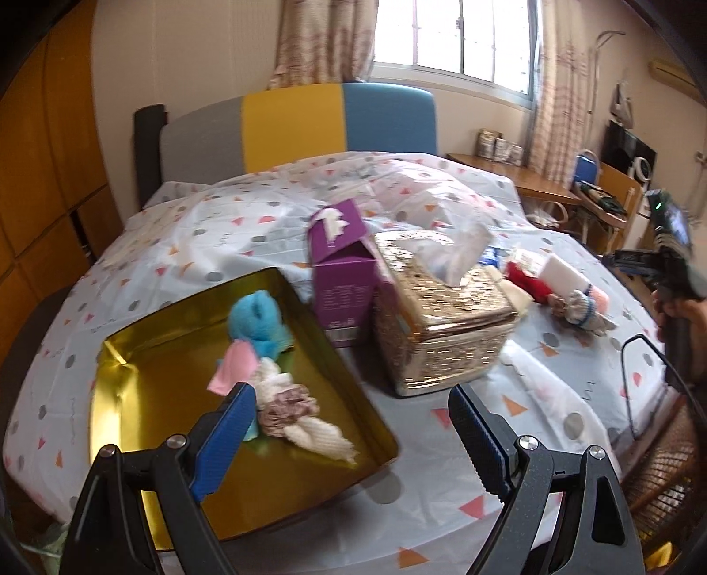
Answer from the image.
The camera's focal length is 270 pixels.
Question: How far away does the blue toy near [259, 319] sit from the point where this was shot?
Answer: ~25.6 centimetres

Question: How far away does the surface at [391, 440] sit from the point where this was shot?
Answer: ~18.1 centimetres

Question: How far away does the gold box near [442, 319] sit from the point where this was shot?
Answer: ~21.0 centimetres

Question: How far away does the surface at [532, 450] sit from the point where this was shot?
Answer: ~6.2 centimetres

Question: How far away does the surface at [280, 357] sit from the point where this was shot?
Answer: ~29.8 centimetres

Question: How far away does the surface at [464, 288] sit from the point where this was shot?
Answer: ~23.7 centimetres

